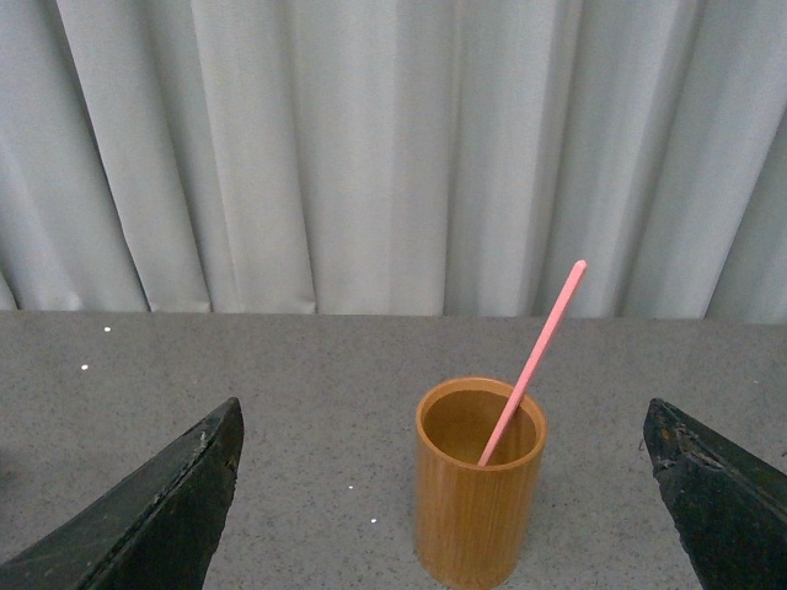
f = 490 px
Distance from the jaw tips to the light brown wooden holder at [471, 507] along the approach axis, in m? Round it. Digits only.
0.12
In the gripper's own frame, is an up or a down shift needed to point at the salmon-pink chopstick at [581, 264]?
down
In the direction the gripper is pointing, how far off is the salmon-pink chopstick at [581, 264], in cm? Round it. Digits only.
20
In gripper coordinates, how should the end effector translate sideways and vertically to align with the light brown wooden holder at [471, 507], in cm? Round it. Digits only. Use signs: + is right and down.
+4, +19
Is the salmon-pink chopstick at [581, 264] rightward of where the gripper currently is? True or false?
True.
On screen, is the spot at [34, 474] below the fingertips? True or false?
True.
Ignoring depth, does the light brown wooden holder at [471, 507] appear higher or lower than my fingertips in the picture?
Lower.
